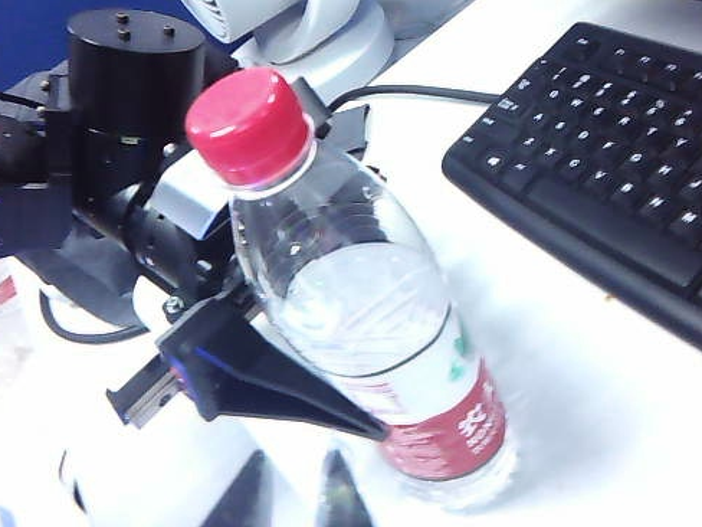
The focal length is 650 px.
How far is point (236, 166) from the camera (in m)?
0.172
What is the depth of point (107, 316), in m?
0.582
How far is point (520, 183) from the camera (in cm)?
41.0
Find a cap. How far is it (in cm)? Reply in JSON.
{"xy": [248, 125], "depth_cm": 16.6}
